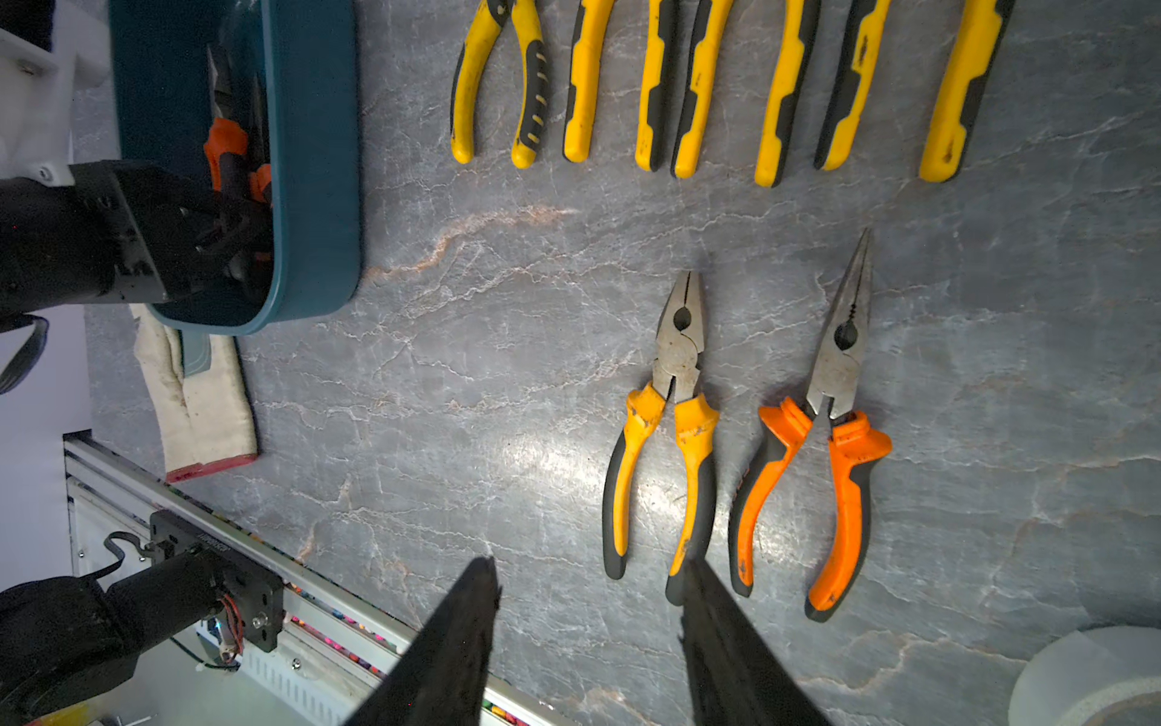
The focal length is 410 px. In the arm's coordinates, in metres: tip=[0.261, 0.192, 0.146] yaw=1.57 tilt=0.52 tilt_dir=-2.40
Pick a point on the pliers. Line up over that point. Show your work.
Pliers: at (675, 386)
Going straight down, the gripper lands at: (675, 431)
Gap right in the picture ≈ 0.001 m
Gap up in the picture ≈ 0.026 m
Picture right, in the arm's axes = (cos(yaw), sin(yaw)) = (cos(1.57), sin(1.57)) = (0.001, 1.000)
Picture up, in the arm's axes = (-sin(yaw), cos(yaw)) = (-1.000, 0.001)
Move = gap right × picture right + gap up × picture up = 0.001 × (0.001, 1.000) + 0.026 × (-1.000, 0.001) = (-0.026, 0.001) m
Goal = tip + move = (0.261, 0.192) + (-0.026, 0.001) = (0.235, 0.193) m
Length of the move = √((-0.026)² + 0.001²) = 0.026 m
Lined up before the move (within 0.02 m)? 0.026 ≥ 0.02, so no
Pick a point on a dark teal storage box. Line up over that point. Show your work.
Dark teal storage box: at (295, 36)
Going straight down, the gripper lands at: (675, 431)
Gap right in the picture ≈ -0.212 m
Gap up in the picture ≈ 0.204 m
Picture right, in the arm's axes = (cos(yaw), sin(yaw)) = (cos(1.57), sin(1.57)) = (0.001, 1.000)
Picture up, in the arm's axes = (-sin(yaw), cos(yaw)) = (-1.000, 0.001)
Move = gap right × picture right + gap up × picture up = -0.212 × (0.001, 1.000) + 0.204 × (-1.000, 0.001) = (-0.204, -0.212) m
Goal = tip + move = (0.261, 0.192) + (-0.204, -0.212) = (0.057, -0.020) m
Length of the move = √((-0.204)² + (-0.212)²) = 0.294 m
Lined up before the move (within 0.02 m)? 0.294 ≥ 0.02, so no
